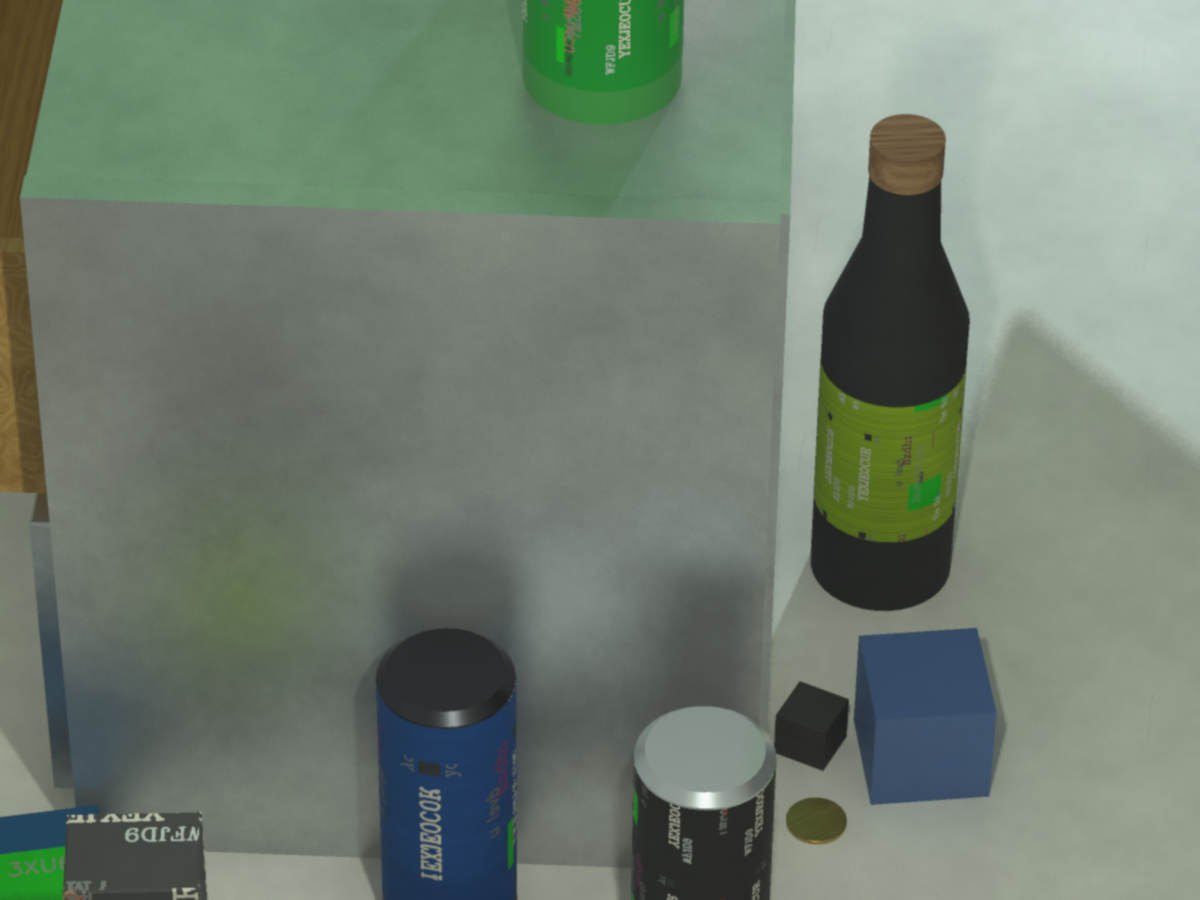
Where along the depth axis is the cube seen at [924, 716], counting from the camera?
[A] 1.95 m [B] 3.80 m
[A]
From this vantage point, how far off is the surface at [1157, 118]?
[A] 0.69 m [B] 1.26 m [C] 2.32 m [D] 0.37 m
[C]
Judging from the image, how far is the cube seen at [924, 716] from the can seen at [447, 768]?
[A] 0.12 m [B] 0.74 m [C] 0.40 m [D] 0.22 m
[D]
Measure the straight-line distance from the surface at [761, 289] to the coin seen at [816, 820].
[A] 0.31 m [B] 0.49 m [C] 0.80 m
[A]
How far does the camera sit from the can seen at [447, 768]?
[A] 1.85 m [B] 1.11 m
[A]
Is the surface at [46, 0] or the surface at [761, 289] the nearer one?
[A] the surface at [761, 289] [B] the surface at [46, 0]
[A]
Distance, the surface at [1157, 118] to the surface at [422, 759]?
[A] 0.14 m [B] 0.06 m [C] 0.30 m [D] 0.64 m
[D]
